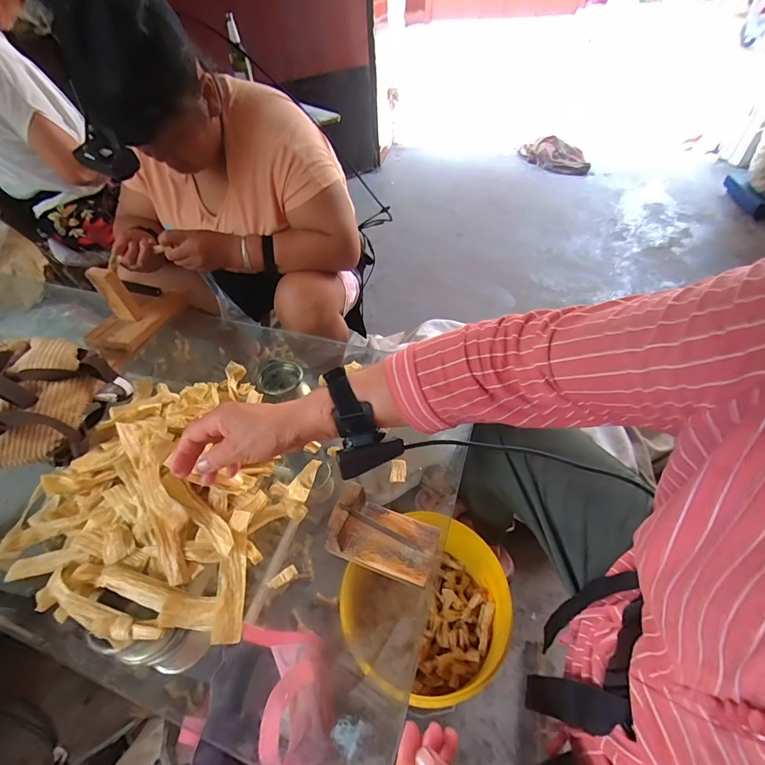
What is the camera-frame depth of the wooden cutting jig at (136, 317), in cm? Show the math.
Opposite edges: (86, 344), (187, 300)
Physical span parallel to the image plane ≈ 18.5 cm
Apparent span = √((187 − 86)² + (344 − 300)²) = 110 px
Focal length ≈ 380 px
Distance = focal length × physical span ÷ apparent span = 380 × 18.5 ÷ 110 = 63.9 cm
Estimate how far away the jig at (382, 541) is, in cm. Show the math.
Opposite edges: (331, 513), (435, 559)
Physical span parallel to the image plane ≈ 11.7 cm
Apparent span = √((435 − 331)² + (559 − 513)²) = 114 px
Distance = focal length × physical span ÷ apparent span = 380 × 11.7 ÷ 114 = 39.0 cm
